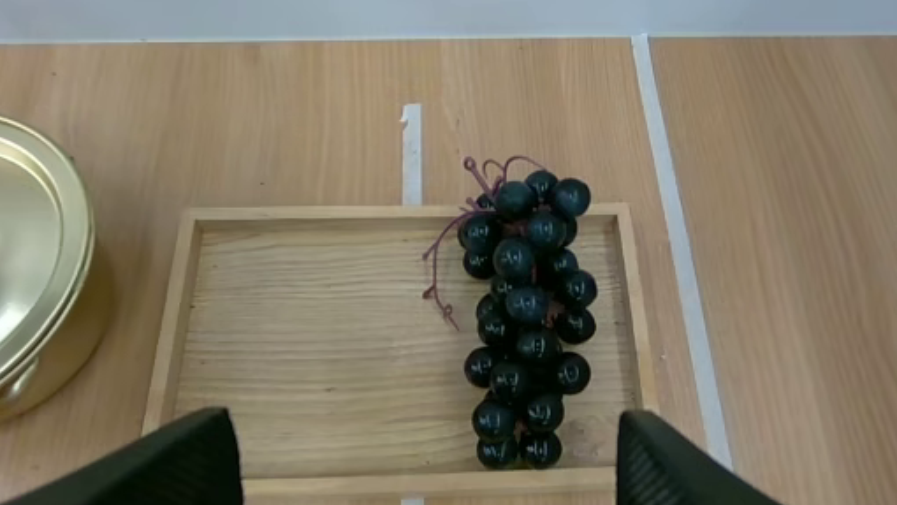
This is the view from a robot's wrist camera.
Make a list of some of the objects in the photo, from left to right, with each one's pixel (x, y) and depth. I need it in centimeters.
wooden tray: [324, 349], 37.4 cm
black grape bunch: [516, 236], 34.6 cm

